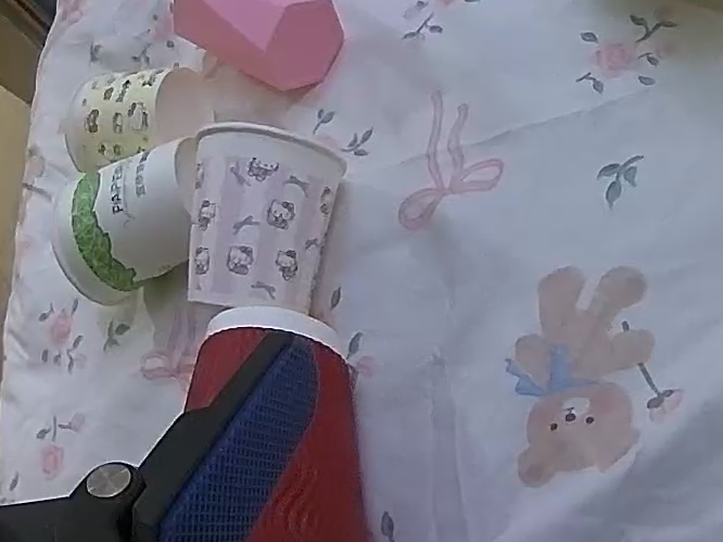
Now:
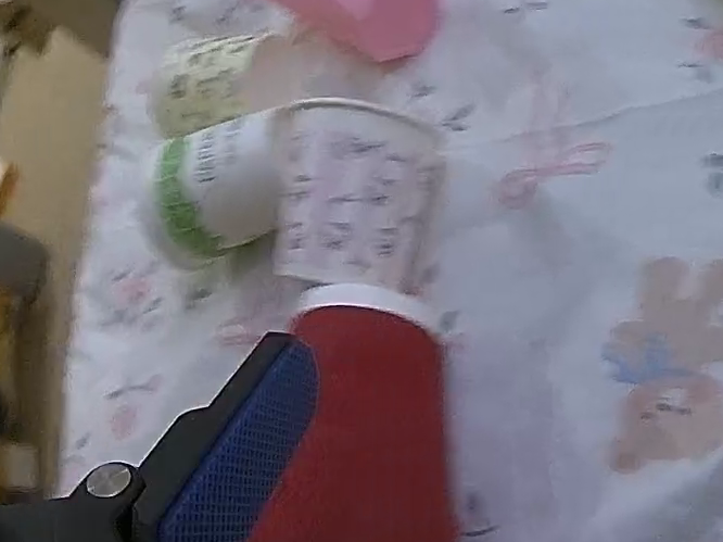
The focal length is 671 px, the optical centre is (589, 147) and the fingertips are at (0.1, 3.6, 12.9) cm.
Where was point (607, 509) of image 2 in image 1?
[518, 524]
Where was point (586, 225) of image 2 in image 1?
[484, 242]
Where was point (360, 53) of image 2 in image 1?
[266, 84]
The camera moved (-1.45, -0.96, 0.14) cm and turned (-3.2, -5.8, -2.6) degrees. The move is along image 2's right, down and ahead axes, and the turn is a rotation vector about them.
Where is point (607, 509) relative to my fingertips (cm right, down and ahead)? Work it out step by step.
In image 1: (518, 524)
Lens distortion: too large to triangulate
Depth ≈ 20.3 cm
Right of the camera ≈ 0.6 cm
Down from the camera ≈ 12.3 cm
Offset = (right, down, depth) − fingertips = (0.6, 12.3, 20.3) − (0.1, 3.6, 12.9) = (0.5, 8.7, 7.4) cm
Would the fingertips close on that exact spot? no
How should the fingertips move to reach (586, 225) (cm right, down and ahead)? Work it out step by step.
In image 1: (484, 242)
Lens distortion: small
With the camera's turn undone = (484, 242) rotated by (3.2, 5.8, 2.6) degrees = (550, 200)
Shift in x = 550 − 586 = -36 px
Pixels from centre = 550 − 589 = -39 px
Depth = (focal length × move right − pixels from centre × move ahead) ÷ shift = (671 × (-1.45) − (-39) × 0.14) ÷ (-36) = (-972.95 − (-5.46)) ÷ (-36) = -967.49 ÷ (-36) = 26.9 cm
Right of the camera = (x − centre x) × depth ÷ focal length = (586 − 589) × 26.9 ÷ 671 = -0.1 cm
Down from the camera = (y − centre y) × depth ÷ focal length = (225 − 147) × 26.9 ÷ 671 = 3.1 cm
Offset = (right, down, depth) − fingertips = (-0.1, 3.1, 26.9) − (0.1, 3.6, 12.9) = (-0.2, -0.5, 14.0) cm
Would the fingertips close on that exact spot? no
